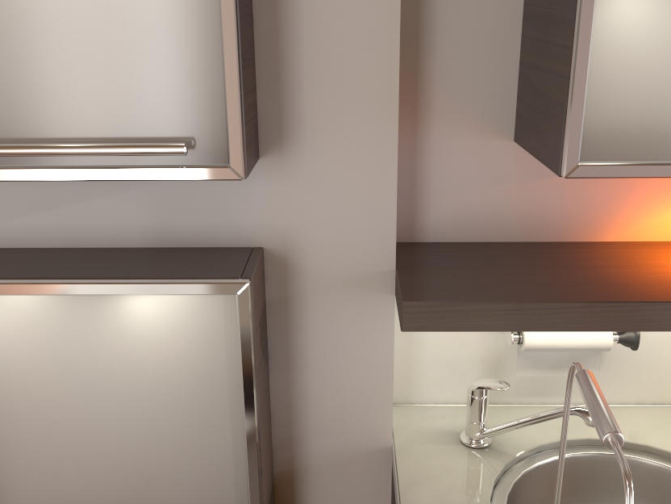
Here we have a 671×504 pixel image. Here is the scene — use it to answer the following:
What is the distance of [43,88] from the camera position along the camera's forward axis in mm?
983

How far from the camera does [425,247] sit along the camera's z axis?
4.38 feet

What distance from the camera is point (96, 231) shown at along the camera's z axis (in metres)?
1.21

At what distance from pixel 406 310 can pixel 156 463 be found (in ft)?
1.59

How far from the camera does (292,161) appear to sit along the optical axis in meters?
1.17

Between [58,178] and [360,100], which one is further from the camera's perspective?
[360,100]

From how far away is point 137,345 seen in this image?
1.10 metres

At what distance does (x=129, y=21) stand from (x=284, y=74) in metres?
0.26

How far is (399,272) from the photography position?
121cm

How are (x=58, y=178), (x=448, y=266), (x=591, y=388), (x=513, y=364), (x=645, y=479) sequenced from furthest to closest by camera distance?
(x=513, y=364) → (x=645, y=479) → (x=448, y=266) → (x=58, y=178) → (x=591, y=388)

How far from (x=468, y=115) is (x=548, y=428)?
621 millimetres

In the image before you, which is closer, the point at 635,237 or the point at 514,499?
the point at 514,499

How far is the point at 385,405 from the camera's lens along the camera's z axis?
1309 mm

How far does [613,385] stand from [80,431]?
3.36 ft

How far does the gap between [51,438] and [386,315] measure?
591 mm

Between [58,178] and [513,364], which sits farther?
[513,364]

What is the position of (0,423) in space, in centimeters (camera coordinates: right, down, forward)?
(-54, 28, 115)

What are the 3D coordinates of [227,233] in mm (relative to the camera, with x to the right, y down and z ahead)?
(-184, -32, 1211)

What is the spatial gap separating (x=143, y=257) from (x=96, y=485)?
0.39 m

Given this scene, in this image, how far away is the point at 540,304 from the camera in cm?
108

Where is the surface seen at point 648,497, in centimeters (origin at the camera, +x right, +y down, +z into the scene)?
(58, 45, 132)

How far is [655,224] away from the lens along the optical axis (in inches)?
53.0

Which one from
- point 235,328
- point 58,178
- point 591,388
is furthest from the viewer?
point 235,328
